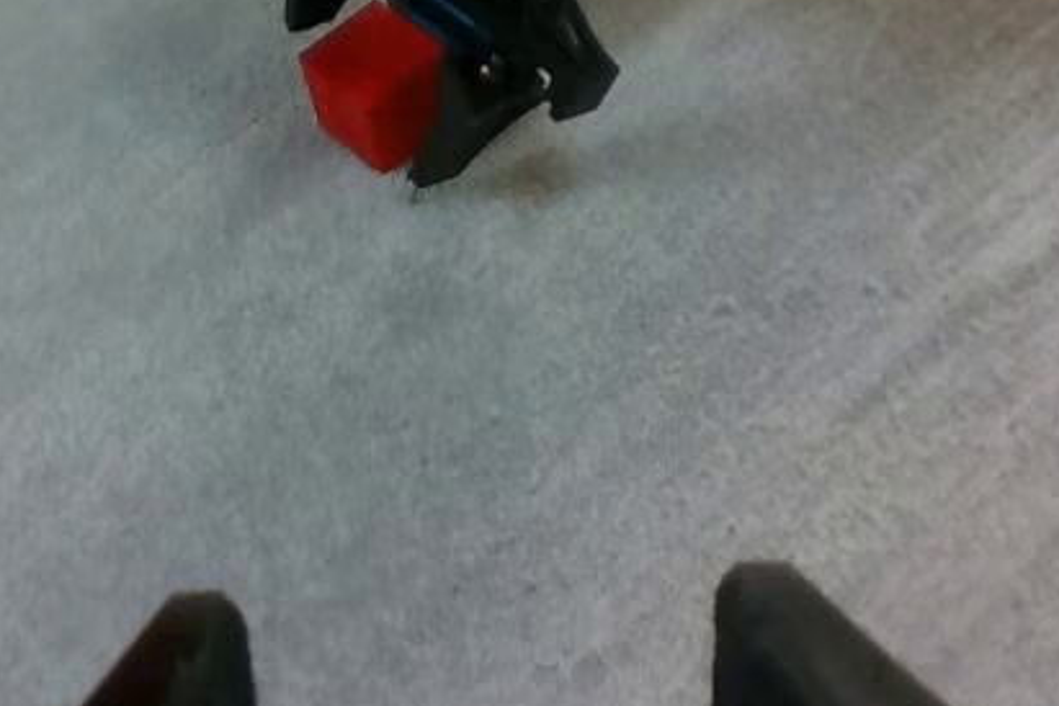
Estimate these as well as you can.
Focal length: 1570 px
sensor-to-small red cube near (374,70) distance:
545 mm
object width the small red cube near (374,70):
50 mm
